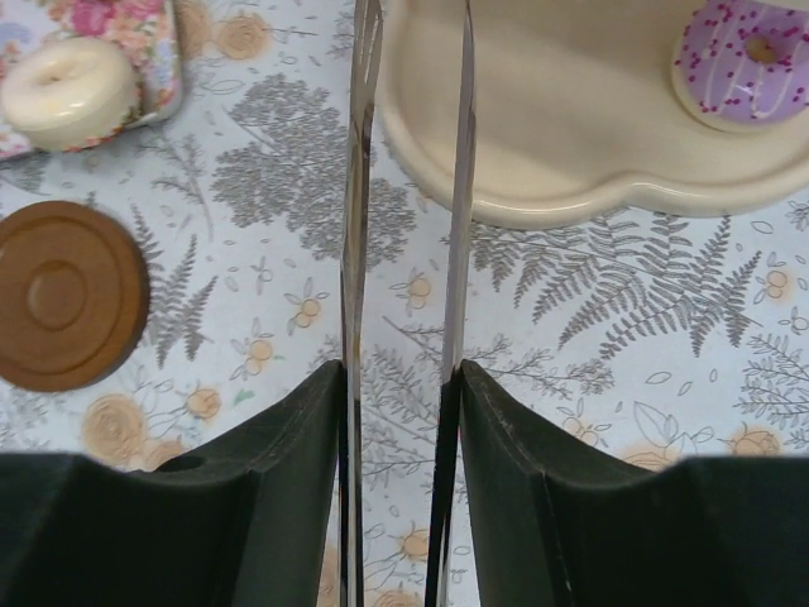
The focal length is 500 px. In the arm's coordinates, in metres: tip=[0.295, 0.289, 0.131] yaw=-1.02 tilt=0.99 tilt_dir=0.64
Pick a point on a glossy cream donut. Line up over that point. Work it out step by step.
Glossy cream donut: pixel (71, 94)
Where the gripper would land: (432, 369)
Offset right in the image ≈ -0.174 m
Offset up in the image ≈ 0.135 m
Image right, in the arm's axes = (cos(yaw), sin(yaw)) = (cos(-1.02), sin(-1.02)) = (0.523, -0.852)
Image up, in the arm's axes = (-sin(yaw), cos(yaw)) = (0.852, 0.523)
Move = offset right · image right + offset up · image up = -0.174 · (0.523, -0.852) + 0.135 · (0.852, 0.523) = (0.024, 0.219) m
New position = tip + move = (0.295, 0.289) + (0.024, 0.219) = (0.319, 0.508) m
Length of the move = √(0.024² + 0.219²) = 0.220 m
Lined up before the move (within 0.02 m)? 0.220 ≥ 0.02, so no
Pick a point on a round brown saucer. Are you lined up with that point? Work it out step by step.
Round brown saucer: pixel (73, 278)
Where the gripper would land: (432, 369)
Offset right in the image ≈ -0.204 m
Offset up in the image ≈ 0.050 m
Image right, in the arm's axes = (cos(yaw), sin(yaw)) = (cos(-1.02), sin(-1.02)) = (0.523, -0.852)
Image up, in the arm's axes = (-sin(yaw), cos(yaw)) = (0.852, 0.523)
Move = offset right · image right + offset up · image up = -0.204 · (0.523, -0.852) + 0.050 · (0.852, 0.523) = (-0.064, 0.200) m
New position = tip + move = (0.295, 0.289) + (-0.064, 0.200) = (0.231, 0.489) m
Length of the move = √((-0.064)² + 0.200²) = 0.210 m
Lined up (within 0.02 m)? 0.210 ≥ 0.02, so no
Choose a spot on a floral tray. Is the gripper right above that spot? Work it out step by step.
Floral tray: pixel (142, 25)
Where the gripper would land: (432, 369)
Offset right in the image ≈ -0.171 m
Offset up in the image ≈ 0.203 m
Image right, in the arm's axes = (cos(yaw), sin(yaw)) = (cos(-1.02), sin(-1.02)) = (0.523, -0.852)
Image up, in the arm's axes = (-sin(yaw), cos(yaw)) = (0.852, 0.523)
Move = offset right · image right + offset up · image up = -0.171 · (0.523, -0.852) + 0.203 · (0.852, 0.523) = (0.084, 0.252) m
New position = tip + move = (0.295, 0.289) + (0.084, 0.252) = (0.379, 0.541) m
Length of the move = √(0.084² + 0.252²) = 0.266 m
Lined up (within 0.02 m)? 0.266 ≥ 0.02, so no
